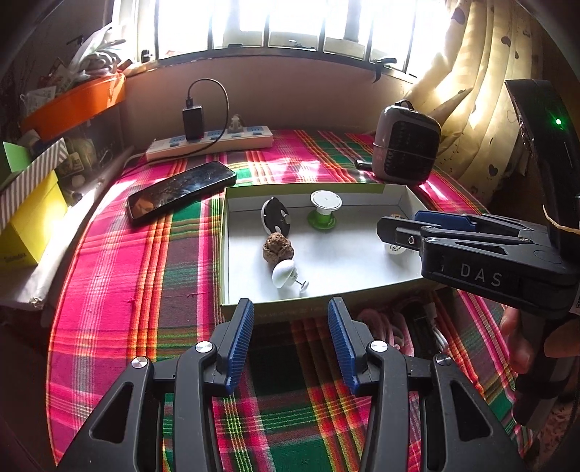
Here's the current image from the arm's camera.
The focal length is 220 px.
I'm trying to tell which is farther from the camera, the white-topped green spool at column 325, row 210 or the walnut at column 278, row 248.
white-topped green spool
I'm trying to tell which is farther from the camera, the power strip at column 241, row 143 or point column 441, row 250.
power strip at column 241, row 143
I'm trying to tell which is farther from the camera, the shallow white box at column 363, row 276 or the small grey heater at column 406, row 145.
small grey heater
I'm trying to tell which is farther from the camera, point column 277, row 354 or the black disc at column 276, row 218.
black disc at column 276, row 218
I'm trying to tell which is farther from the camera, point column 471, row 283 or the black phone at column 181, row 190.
black phone at column 181, row 190
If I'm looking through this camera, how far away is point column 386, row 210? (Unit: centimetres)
28.9
